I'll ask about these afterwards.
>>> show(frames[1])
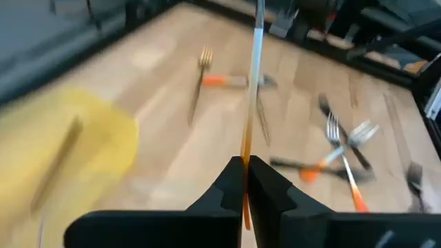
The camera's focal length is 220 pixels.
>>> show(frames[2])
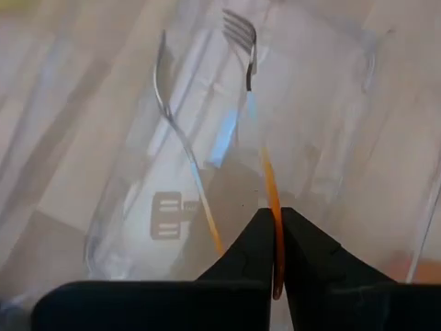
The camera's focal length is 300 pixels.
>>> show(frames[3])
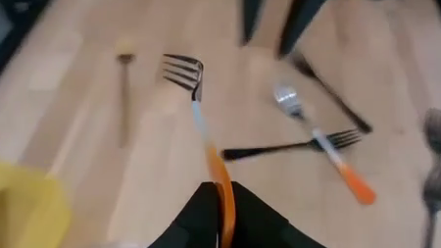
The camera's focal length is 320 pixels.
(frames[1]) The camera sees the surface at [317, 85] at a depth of 53 cm.
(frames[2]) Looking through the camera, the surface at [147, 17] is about 20 cm away.
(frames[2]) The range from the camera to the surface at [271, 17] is 21 cm.
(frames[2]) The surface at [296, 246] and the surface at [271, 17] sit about 18 cm from each other.
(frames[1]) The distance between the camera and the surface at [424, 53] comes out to 77 cm.
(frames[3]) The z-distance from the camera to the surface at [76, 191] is 36 cm.
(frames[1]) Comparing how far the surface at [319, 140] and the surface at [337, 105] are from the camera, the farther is the surface at [337, 105].
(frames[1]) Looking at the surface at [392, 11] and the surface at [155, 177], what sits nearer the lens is the surface at [155, 177].
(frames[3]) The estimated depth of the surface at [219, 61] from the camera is 51 cm.
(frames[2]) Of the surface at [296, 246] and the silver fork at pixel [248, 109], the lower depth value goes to the surface at [296, 246].
